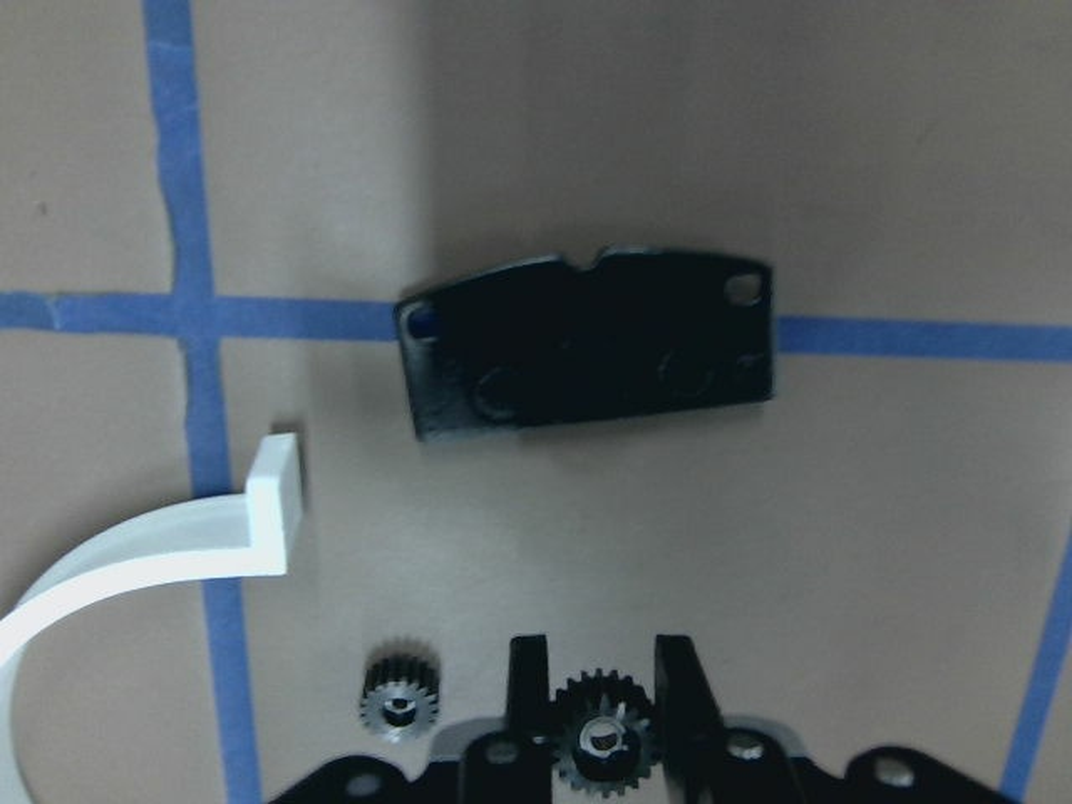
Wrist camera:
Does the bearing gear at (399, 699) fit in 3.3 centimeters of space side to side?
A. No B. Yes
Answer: B. Yes
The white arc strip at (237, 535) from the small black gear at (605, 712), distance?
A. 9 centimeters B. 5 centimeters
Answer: A. 9 centimeters
